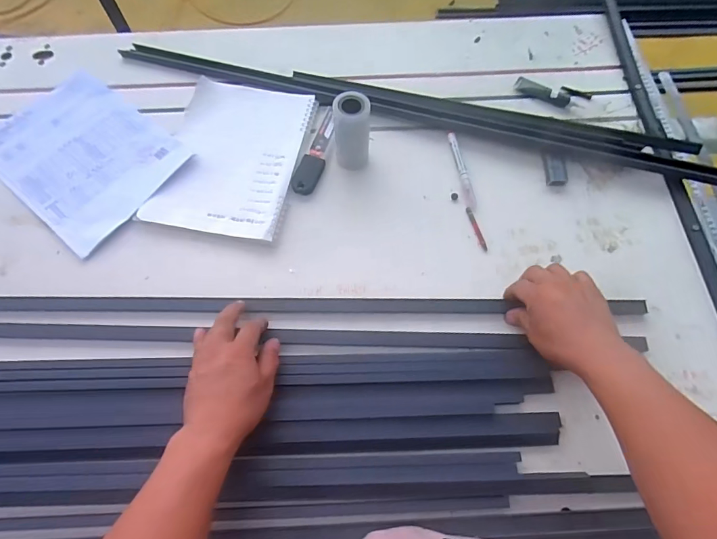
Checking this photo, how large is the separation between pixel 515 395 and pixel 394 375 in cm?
14.1

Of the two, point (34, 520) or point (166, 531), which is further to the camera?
point (34, 520)

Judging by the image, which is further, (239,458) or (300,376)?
(300,376)

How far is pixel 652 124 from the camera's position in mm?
654

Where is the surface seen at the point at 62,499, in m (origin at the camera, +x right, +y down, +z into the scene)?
(-0.562, 0.436, 0.820)

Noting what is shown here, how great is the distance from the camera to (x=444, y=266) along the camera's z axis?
578 mm

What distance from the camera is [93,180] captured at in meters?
0.629

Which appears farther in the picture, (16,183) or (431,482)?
(16,183)

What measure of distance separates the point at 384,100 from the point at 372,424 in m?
0.484

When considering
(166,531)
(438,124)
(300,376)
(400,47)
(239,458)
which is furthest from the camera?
(400,47)

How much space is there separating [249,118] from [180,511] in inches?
20.19

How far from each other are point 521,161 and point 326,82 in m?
0.329

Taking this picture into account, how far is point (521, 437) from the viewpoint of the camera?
48.9 cm

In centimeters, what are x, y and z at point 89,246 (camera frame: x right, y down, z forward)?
(-36.3, -3.1, 58.3)

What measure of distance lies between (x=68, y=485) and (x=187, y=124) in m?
0.719

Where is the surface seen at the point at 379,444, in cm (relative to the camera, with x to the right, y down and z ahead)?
(2.4, 20.4, 50.3)

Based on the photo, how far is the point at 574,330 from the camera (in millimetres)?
439

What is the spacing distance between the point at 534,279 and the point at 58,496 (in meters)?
0.934

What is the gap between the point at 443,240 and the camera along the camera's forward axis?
591 millimetres

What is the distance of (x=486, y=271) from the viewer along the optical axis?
0.576 m

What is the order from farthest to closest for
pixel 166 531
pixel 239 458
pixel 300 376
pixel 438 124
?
pixel 438 124 → pixel 300 376 → pixel 239 458 → pixel 166 531

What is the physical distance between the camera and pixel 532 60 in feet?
2.338

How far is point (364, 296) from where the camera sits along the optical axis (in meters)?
0.566
